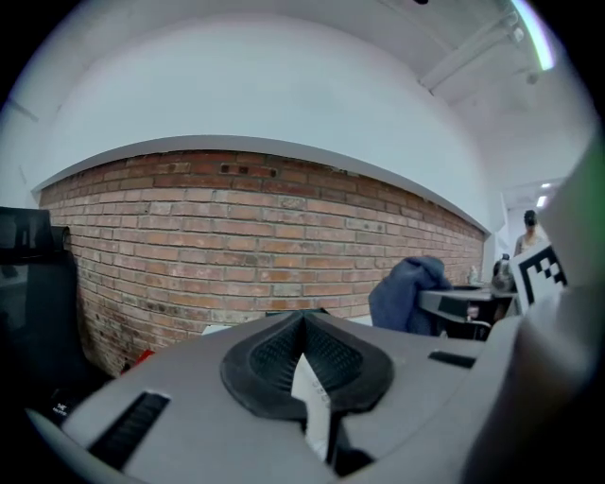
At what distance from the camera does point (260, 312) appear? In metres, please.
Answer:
0.530 m
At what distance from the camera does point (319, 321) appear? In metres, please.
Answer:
0.091 m
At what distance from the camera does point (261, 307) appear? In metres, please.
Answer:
0.531 m
